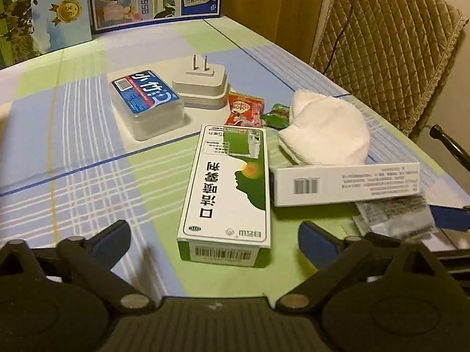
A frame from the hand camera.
width across the green-and-white box at (225, 224) (m): 0.055
depth to the cardboard box at (294, 184) (m): 0.180
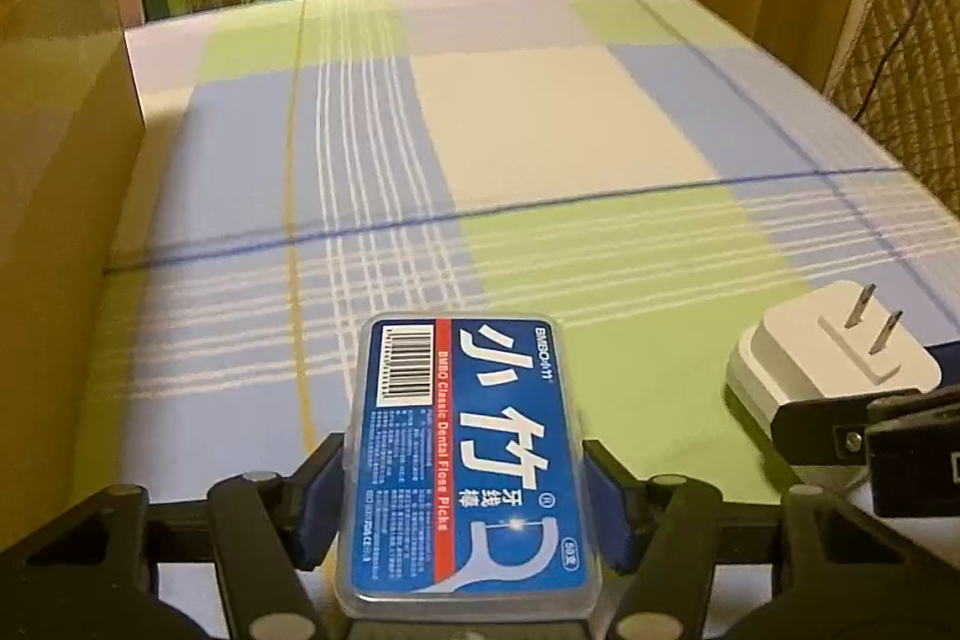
width across the blue label at (466, 484) (m): 0.043
depth to the white plug adapter at (830, 343) (m): 0.176
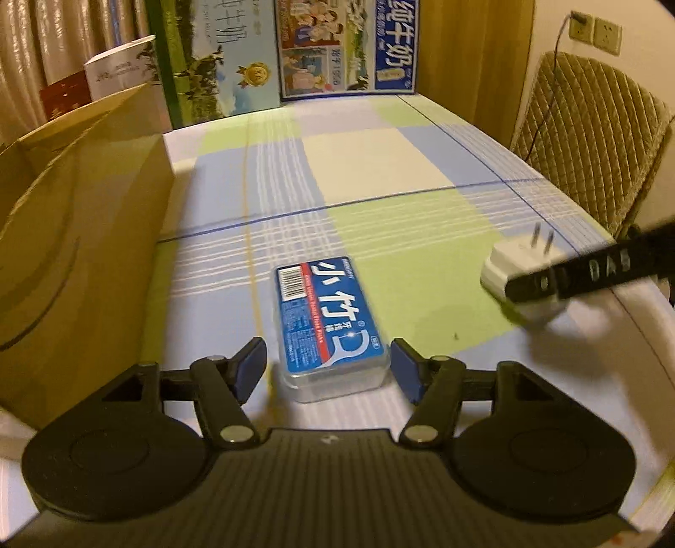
depth to the blue label at (329, 328) (m): 0.153
